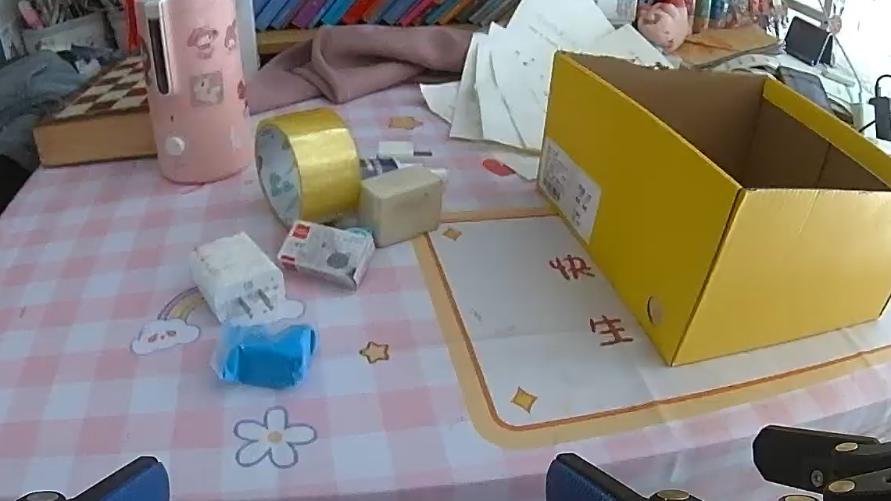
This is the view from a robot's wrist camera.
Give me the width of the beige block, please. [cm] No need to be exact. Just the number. 6
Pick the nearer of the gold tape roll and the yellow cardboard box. yellow cardboard box
